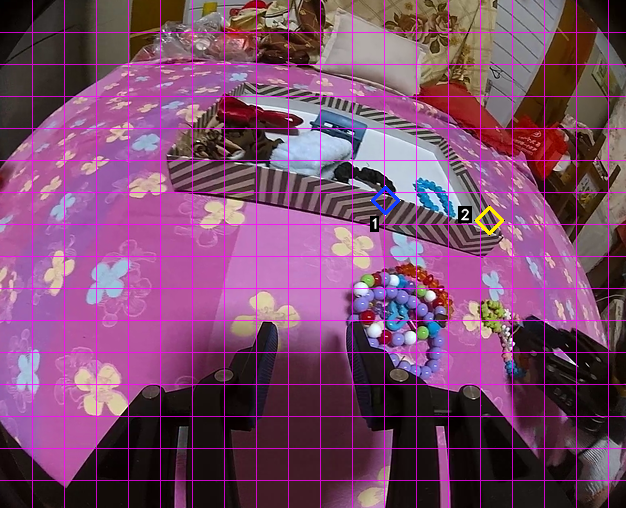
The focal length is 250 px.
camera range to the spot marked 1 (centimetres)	19
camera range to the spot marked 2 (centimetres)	23
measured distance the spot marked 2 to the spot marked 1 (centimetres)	15
